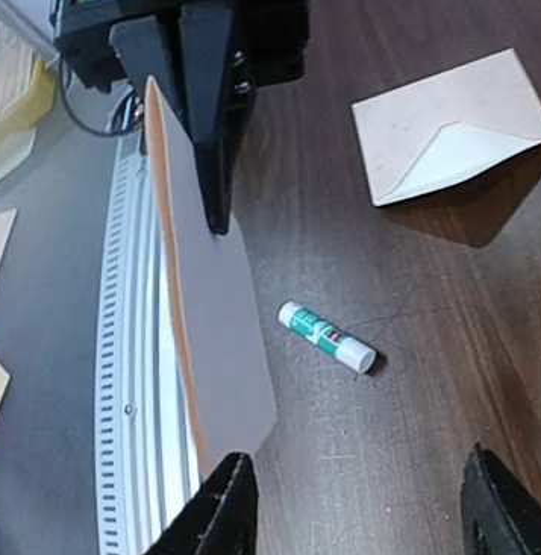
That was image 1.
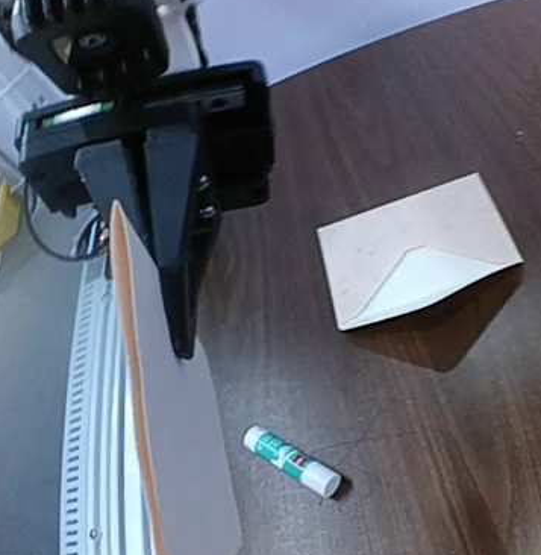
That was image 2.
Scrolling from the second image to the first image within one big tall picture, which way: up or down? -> down
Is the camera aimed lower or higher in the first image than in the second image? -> lower
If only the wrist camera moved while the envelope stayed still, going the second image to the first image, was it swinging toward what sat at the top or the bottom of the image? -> the bottom
